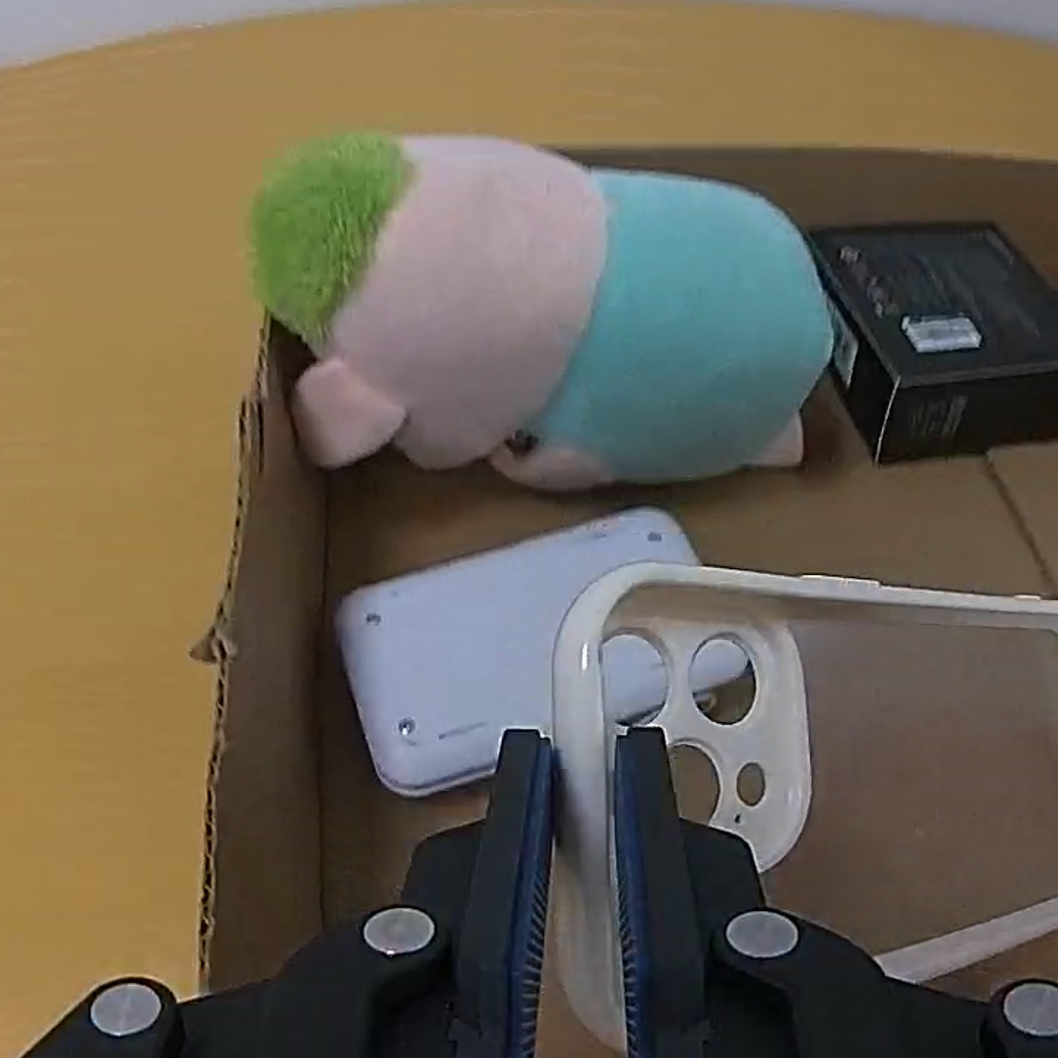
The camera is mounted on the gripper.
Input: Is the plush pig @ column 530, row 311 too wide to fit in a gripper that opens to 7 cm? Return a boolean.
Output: true
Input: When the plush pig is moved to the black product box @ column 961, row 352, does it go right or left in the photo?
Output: right
